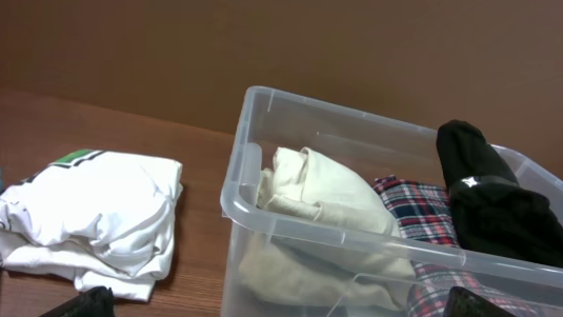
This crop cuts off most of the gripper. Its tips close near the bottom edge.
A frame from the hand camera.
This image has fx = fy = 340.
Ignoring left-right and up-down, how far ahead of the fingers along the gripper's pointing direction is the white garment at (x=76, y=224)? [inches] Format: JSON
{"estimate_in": 6.4}
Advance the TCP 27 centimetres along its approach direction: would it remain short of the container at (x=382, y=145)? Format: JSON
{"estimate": true}
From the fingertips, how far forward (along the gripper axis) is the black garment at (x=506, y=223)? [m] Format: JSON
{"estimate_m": 0.210}
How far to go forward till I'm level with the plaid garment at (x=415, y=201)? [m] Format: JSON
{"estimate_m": 0.290}
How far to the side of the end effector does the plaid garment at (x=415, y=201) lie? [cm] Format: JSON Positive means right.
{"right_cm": 16.1}
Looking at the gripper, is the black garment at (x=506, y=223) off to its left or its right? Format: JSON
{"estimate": "right"}
